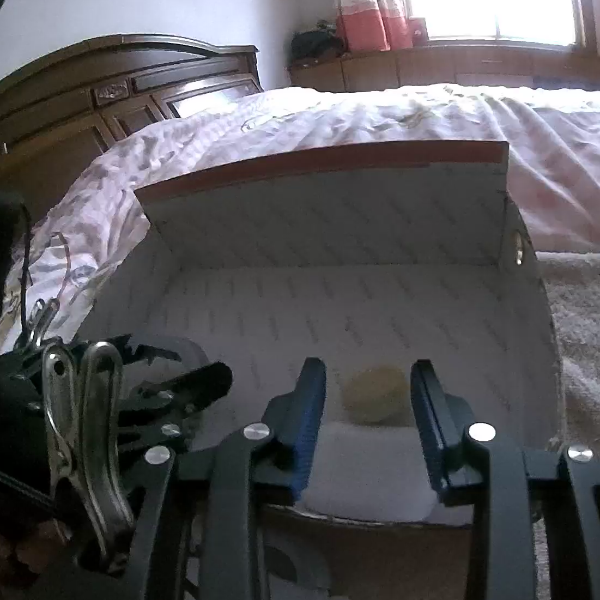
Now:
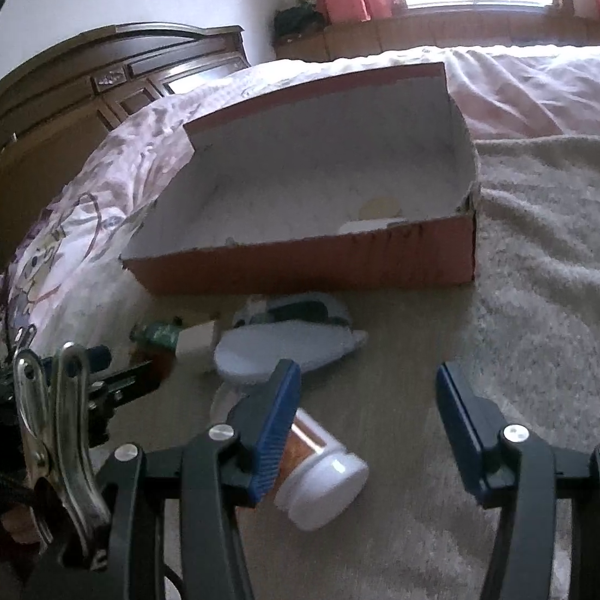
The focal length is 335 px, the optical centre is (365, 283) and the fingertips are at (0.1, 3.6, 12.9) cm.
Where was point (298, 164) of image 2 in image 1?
[282, 260]
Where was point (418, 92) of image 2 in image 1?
[462, 184]
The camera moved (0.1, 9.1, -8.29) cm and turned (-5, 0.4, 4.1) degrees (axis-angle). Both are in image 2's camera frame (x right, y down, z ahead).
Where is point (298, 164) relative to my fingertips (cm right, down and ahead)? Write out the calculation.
Same point in image 1: (282, 260)
Lens distortion: too large to triangulate
Depth by eye ≈ 32.9 cm
Right of the camera ≈ -6.9 cm
Down from the camera ≈ -12.4 cm
From the fingertips = (right, down, depth) - fingertips = (-6.9, -12.4, 32.9) - (0.1, 3.6, 12.9) = (-7.0, -16.0, 20.0) cm
Between the fingers? no
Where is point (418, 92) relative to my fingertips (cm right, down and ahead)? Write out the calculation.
Same point in image 1: (462, 184)
Lens distortion: too large to triangulate
Depth by eye ≈ 25.0 cm
Right of the camera ≈ 4.6 cm
Down from the camera ≈ -16.3 cm
From the fingertips = (right, down, depth) - fingertips = (4.6, -16.3, 25.0) - (0.1, 3.6, 12.9) = (4.5, -19.9, 12.1) cm
Between the fingers? no
